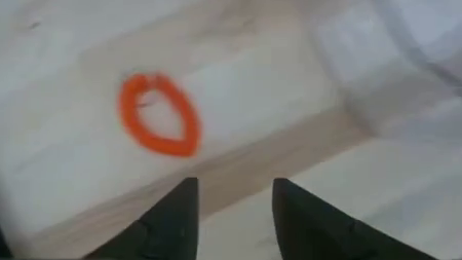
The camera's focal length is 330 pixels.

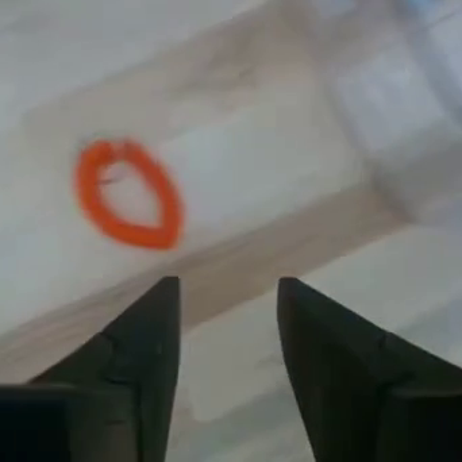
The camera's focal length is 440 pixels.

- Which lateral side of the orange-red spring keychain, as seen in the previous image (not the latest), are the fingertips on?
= right
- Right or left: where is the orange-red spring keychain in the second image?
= left
